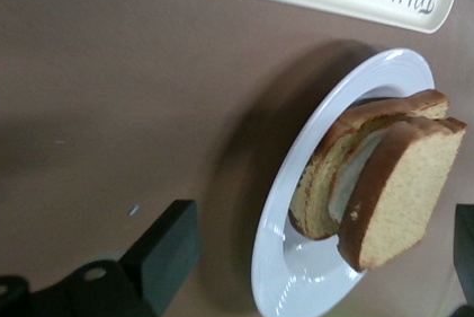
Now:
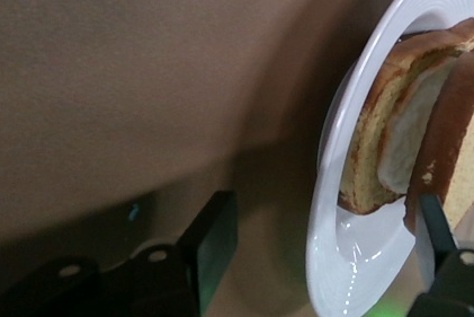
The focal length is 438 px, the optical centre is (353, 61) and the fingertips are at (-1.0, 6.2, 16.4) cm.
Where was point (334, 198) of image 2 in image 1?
[280, 221]
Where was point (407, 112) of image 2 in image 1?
[355, 162]
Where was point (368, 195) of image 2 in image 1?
[319, 225]
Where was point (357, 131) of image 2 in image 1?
[309, 172]
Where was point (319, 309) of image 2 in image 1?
[258, 306]
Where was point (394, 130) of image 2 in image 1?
[343, 175]
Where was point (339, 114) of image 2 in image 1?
[287, 158]
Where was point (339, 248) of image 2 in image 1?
[286, 263]
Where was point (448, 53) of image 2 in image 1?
[398, 118]
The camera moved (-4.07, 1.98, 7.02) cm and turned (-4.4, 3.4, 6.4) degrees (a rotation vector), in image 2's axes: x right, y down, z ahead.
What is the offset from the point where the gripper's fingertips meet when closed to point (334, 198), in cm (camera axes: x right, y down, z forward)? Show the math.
Same point in image 1: (280, 221)
Lens distortion: small
Without the rotation = (280, 221) rotated by (4.4, -3.4, -6.4) degrees = (272, 194)
Parallax in x = 272 − 334 = -62 px
Pixels from centre = 272 − 353 = -81 px
Depth = (focal length × move right − pixels from centre × move ahead) ÷ parallax = (438 × (-4.07) − (-81) × 7.02) ÷ (-62) = (-1782.66 − (-568.62)) ÷ (-62) = -1214.04 ÷ (-62) = 19.6 cm
Right of the camera = (x − centre x) × depth ÷ focal length = (334 − 353) × 19.6 ÷ 438 = -0.9 cm
Down from the camera = (y − centre y) × depth ÷ focal length = (198 − 61) × 19.6 ÷ 438 = 6.1 cm
Offset = (right, down, depth) − fingertips = (-0.9, 6.1, 19.6) − (-1.0, 6.2, 16.4) = (0.1, -0.1, 3.2) cm
Would closing now pinch that exact spot? no
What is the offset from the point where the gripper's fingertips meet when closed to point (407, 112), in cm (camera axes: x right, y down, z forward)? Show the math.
Same point in image 1: (355, 162)
Lens distortion: small
Without the rotation = (355, 162) rotated by (4.4, -3.4, -6.4) degrees = (338, 128)
Parallax in x = 338 − 407 = -69 px
Pixels from centre = 338 − 353 = -15 px
Depth = (focal length × move right − pixels from centre × move ahead) ÷ parallax = (438 × (-4.07) − (-15) × 7.02) ÷ (-69) = (-1782.66 − (-105.3)) ÷ (-69) = -1677.36 ÷ (-69) = 24.3 cm
Right of the camera = (x − centre x) × depth ÷ focal length = (407 − 353) × 24.3 ÷ 438 = 3.0 cm
Down from the camera = (y − centre y) × depth ÷ focal length = (112 − 61) × 24.3 ÷ 438 = 2.8 cm
Offset = (right, down, depth) − fingertips = (3.0, 2.8, 24.3) − (-1.0, 6.2, 16.4) = (4.0, -3.4, 7.9) cm
Would closing now pinch that exact spot? no
